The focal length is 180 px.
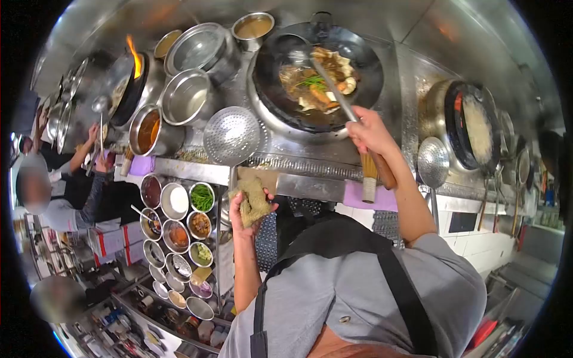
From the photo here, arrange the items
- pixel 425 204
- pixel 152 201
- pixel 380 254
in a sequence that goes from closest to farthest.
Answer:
pixel 380 254 < pixel 425 204 < pixel 152 201

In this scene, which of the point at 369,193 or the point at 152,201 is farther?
the point at 152,201

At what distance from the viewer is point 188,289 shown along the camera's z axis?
68.2 cm

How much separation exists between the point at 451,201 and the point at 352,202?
59.5 cm

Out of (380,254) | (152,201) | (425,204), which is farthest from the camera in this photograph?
(152,201)

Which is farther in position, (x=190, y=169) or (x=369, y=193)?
(x=190, y=169)

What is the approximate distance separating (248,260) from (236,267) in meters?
0.04

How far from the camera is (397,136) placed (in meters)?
0.69

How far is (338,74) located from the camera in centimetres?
57.1

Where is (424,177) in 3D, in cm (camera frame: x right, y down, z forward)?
(65.0, -0.4, 72.1)

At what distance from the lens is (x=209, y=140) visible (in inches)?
27.25

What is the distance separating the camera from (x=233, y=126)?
0.71 metres

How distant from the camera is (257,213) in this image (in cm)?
43.1

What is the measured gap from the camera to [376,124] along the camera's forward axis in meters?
0.34

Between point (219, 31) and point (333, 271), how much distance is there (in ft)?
3.05

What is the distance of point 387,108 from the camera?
2.342 ft

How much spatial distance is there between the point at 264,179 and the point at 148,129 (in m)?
0.59

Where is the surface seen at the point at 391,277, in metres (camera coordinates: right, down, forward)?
(0.140, 0.139, 0.201)

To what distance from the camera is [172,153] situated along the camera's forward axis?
73.5 cm

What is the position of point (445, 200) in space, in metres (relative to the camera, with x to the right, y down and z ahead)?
(0.760, 0.109, 0.661)

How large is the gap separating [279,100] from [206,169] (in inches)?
15.53

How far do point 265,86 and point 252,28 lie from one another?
519mm
